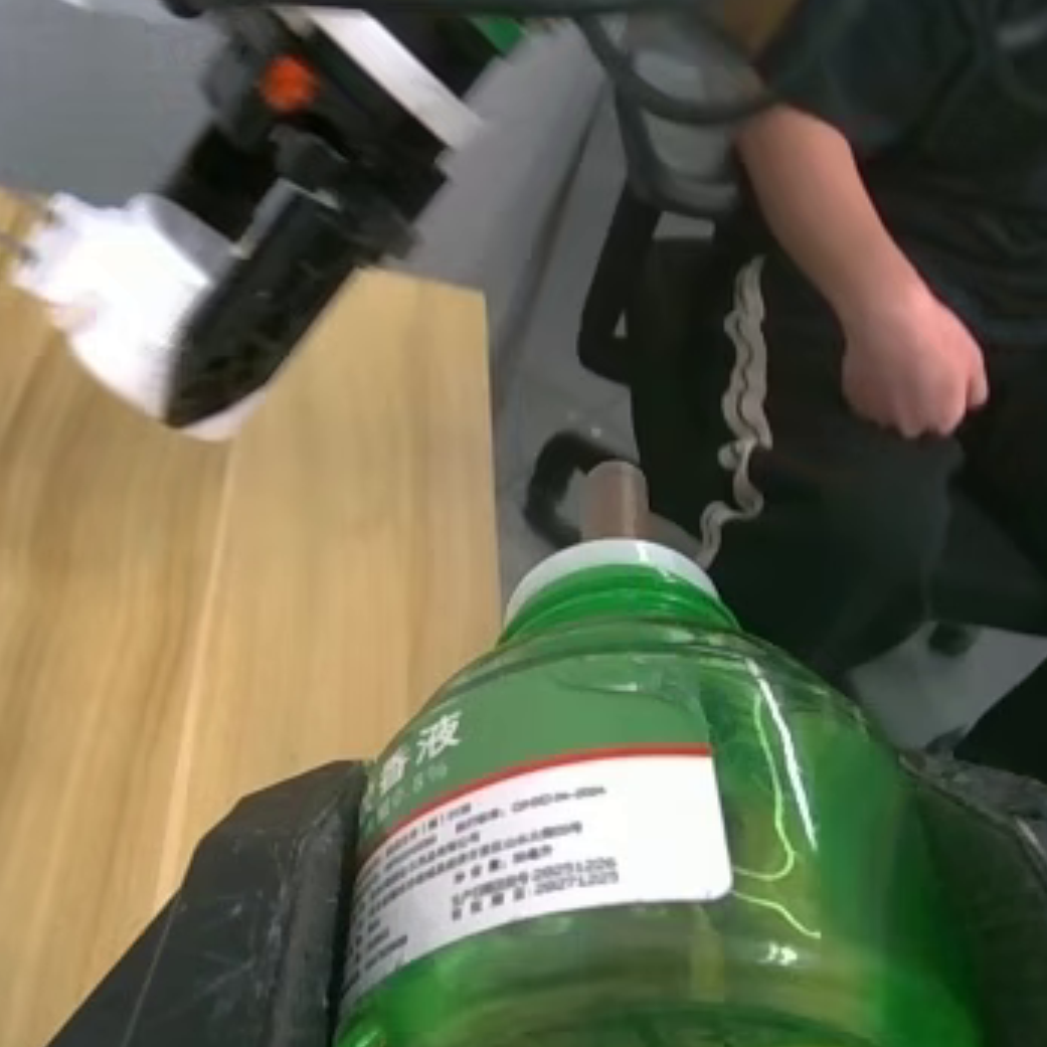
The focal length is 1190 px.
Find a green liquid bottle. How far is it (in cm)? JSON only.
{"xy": [656, 982], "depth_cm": 6.6}
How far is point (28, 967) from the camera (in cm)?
31.1
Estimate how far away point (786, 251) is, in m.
0.889
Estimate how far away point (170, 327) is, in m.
0.279
